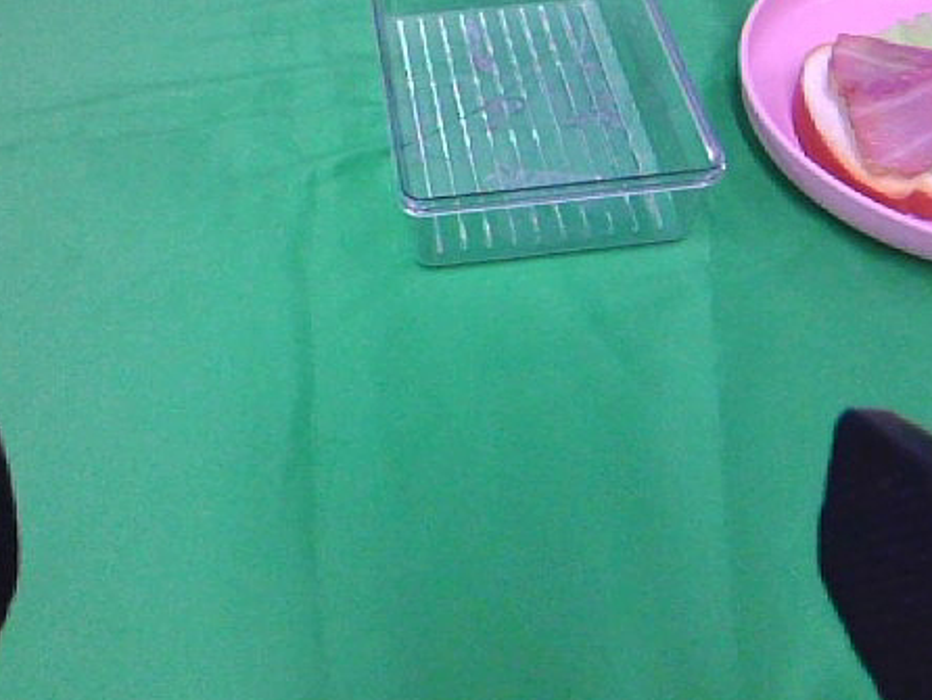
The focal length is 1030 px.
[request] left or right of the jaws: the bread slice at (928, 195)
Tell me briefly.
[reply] To line up with the bread slice at (928, 195), the gripper must shift right.
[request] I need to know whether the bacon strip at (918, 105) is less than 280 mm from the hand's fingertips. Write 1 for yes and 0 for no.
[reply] 0
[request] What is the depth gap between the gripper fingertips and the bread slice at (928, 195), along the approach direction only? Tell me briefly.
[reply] The axial distance from the jaws to the bread slice at (928, 195) is 30.8 cm.
